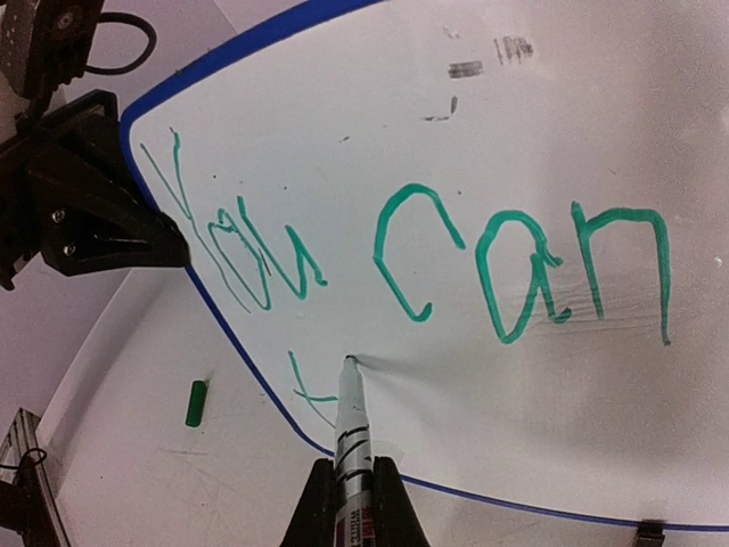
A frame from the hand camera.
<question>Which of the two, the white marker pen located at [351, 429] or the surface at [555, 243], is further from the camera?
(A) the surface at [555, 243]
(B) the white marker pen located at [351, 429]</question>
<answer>B</answer>
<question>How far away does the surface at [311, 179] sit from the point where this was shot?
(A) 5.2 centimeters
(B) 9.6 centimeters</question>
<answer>B</answer>
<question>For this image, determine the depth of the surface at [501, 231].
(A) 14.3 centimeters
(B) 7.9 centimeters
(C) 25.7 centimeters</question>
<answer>B</answer>
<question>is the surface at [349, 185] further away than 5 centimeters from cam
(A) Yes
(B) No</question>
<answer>A</answer>
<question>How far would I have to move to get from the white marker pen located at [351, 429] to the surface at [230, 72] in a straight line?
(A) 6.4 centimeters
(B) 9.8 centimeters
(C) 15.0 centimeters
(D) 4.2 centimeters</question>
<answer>B</answer>
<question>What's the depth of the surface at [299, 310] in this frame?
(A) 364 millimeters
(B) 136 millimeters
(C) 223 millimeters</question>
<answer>B</answer>
